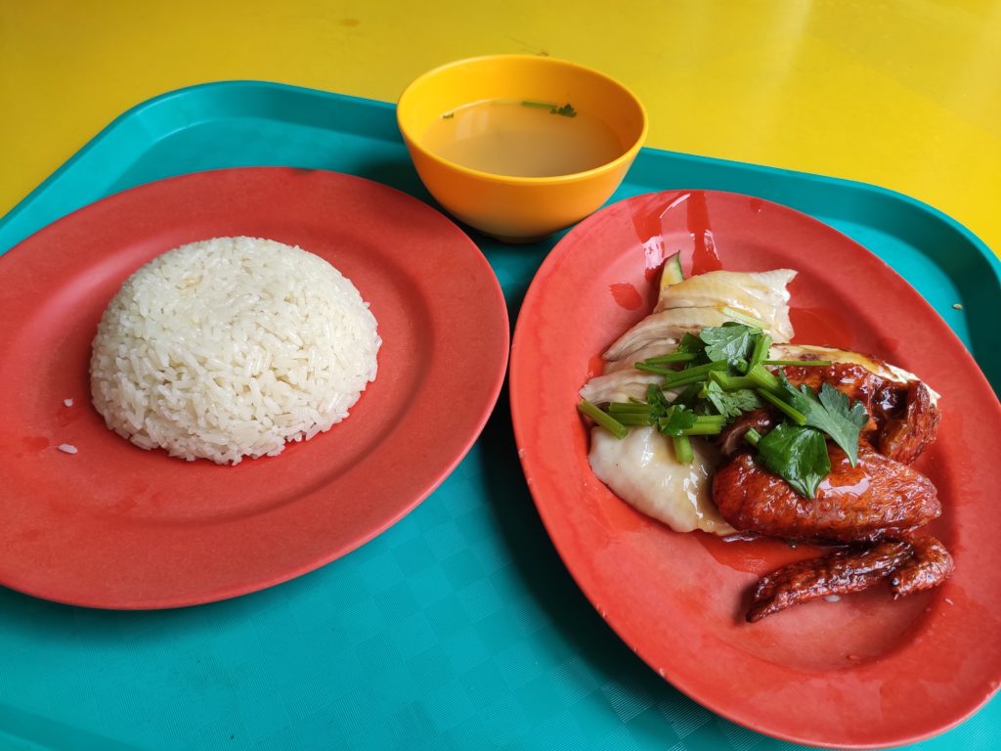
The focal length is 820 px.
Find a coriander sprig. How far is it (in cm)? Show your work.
Pixel: (734, 392)
Opposite edges: (582, 401), (860, 430)
Size in pixels = √((860 - 582)² + (430 - 401)²) = 280 px
Actual size ≈ 10.7 cm
Distance from the camera = focal length · actual size / size in pixels = 820 · 10.7 / 280 = 31.3 cm
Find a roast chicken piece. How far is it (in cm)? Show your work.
Pixel: (835, 502)
Opposite edges: (713, 500), (936, 500)
Size in pixels = 936 - 713 = 223 px
Actual size ≈ 8.1 cm
Distance from the camera = focal length · actual size / size in pixels = 820 · 8.1 / 223 = 29.8 cm
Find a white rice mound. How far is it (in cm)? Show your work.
Pixel: (233, 349)
Opposite edges: (90, 374), (376, 326)
Size in pixels = √((376 - 90)² + (374 - 326)²) = 290 px
Actual size ≈ 11.5 cm
Distance from the camera = focal length · actual size / size in pixels = 820 · 11.5 / 290 = 32.5 cm
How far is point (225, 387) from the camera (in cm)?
31.7
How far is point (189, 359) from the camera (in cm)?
31.6
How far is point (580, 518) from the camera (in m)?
0.292
